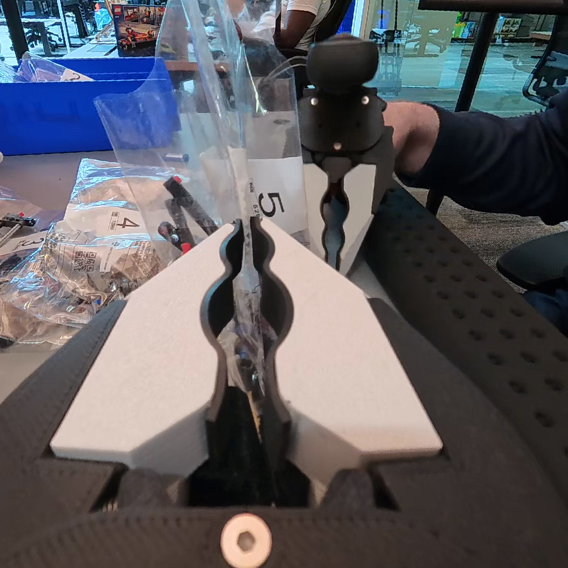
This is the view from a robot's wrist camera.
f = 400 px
Range to the surface at (197, 87), in millimetres? Digits only. 147
How much extra depth does the surface at (343, 209) have over the surface at (208, 322), in millimetres? Digits only. 353
What's the z-distance of the surface at (72, 139) from the camera, in millimetres? Digits only. 561
Which is nearer to the camera, would you say: the surface at (525, 549) or the surface at (259, 387)? surface at (525, 549)
depth from camera for the surface at (466, 175)
Measure in millimetres. Digits only. 451
